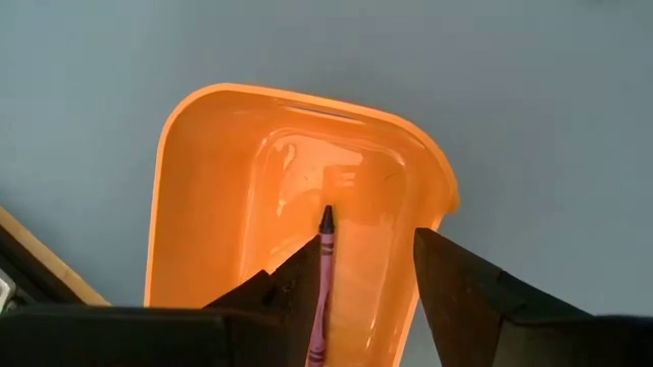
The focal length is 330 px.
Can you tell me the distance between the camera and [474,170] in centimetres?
15.0

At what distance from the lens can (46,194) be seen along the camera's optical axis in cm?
22.2

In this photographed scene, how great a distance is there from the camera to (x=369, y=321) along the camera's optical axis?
16.8cm

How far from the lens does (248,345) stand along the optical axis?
41mm

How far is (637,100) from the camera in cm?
13.0

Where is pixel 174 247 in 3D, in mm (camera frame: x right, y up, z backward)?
(-63, -25, -134)

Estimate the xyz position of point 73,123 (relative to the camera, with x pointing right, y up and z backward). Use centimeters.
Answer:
(-16.0, 3.9, -20.5)

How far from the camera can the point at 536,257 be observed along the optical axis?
0.150 meters

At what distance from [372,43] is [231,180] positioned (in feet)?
0.304

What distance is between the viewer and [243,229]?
0.174 m

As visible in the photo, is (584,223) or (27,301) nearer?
(584,223)

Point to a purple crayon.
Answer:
[324, 275]

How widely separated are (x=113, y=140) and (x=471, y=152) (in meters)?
0.202

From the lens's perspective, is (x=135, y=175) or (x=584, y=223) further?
(x=135, y=175)

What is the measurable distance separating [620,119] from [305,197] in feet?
0.456

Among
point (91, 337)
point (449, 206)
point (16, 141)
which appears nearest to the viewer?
point (91, 337)

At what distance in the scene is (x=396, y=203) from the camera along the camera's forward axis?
15.6 cm

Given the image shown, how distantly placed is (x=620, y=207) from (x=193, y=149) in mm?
178
